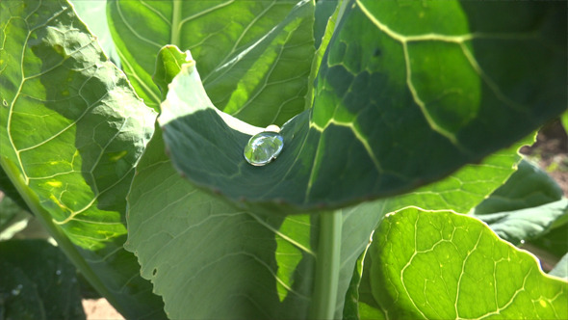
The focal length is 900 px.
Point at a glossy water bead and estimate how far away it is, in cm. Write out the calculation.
Pixel: (264, 147)
Opposite edges: (246, 160), (280, 135)
Size in the image = √((280 - 246)² + (160 - 135)²) = 42 px
Real size ≈ 1.1 cm
Distance = focal length × real size / size in the image = 900 × 1.1 / 42 = 23.6 cm
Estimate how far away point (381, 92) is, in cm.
19.1
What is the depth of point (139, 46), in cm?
33.6
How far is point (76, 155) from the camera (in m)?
0.278
